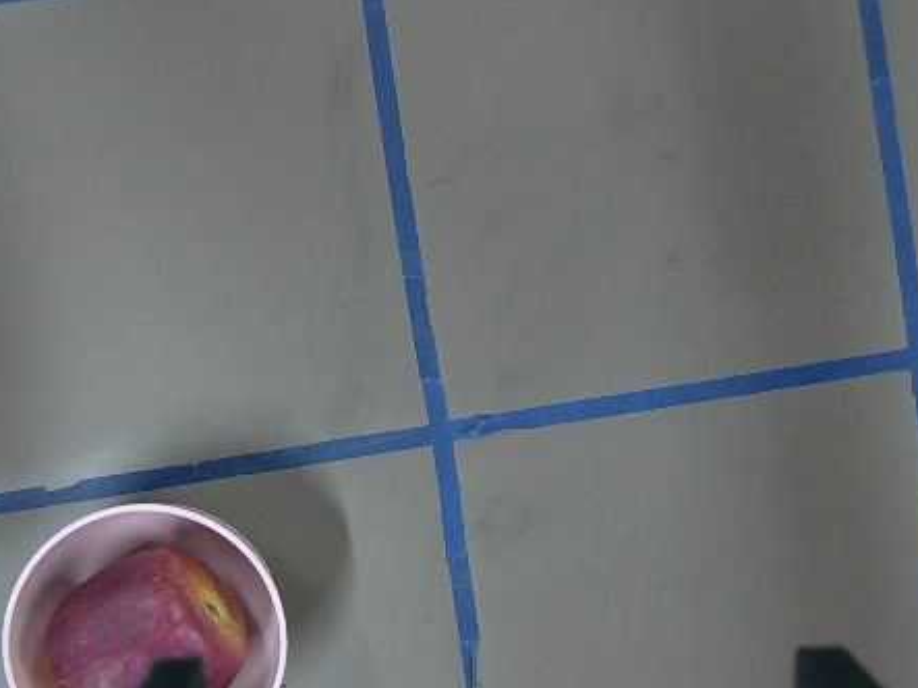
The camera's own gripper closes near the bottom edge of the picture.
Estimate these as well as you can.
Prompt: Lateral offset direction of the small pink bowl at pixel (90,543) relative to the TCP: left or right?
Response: left

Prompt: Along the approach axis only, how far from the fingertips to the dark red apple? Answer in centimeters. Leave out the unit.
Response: 25.2

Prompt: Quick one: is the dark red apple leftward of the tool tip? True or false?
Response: True.

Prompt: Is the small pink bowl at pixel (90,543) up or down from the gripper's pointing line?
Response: down

